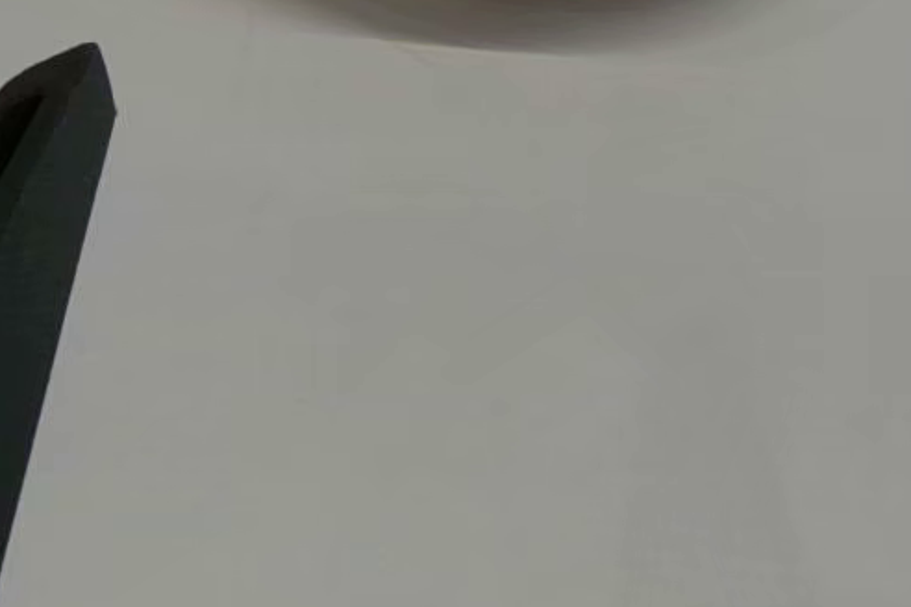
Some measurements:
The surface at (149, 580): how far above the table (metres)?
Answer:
0.000
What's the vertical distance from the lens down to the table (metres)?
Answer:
0.193
